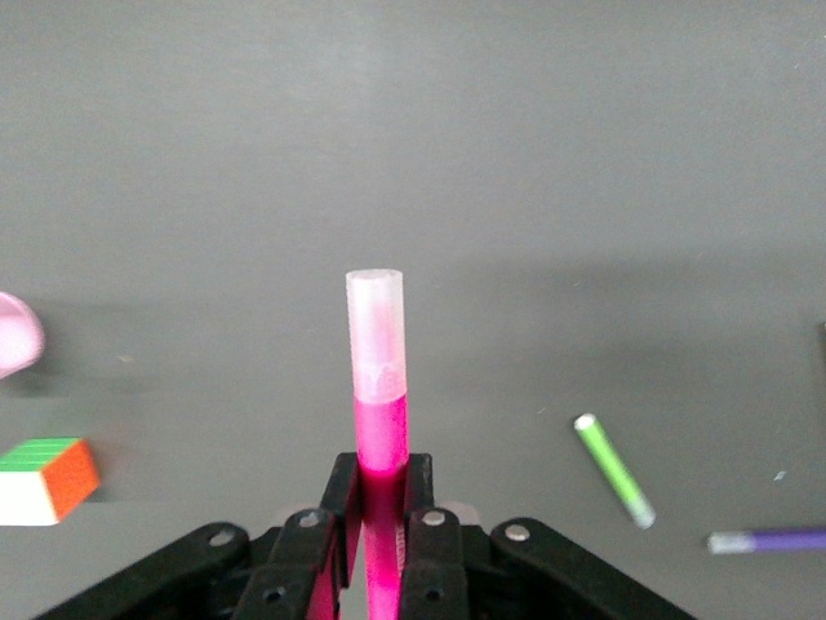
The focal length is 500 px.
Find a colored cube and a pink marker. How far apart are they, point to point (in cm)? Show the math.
Colored cube: at (47, 474), depth ≈ 47.3 cm
Pink marker: at (374, 289), depth ≈ 12.9 cm
Gap in the image plane ≈ 37.7 cm
Depth gap = 47.3 - 12.9 = 34.4 cm
Distance = √(gap in the image plane² + depth gap²) = √(37.7² + 34.4²) = 51.0 cm
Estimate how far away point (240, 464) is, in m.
0.510
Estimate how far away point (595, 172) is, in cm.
39.5
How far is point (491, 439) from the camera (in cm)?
47.6
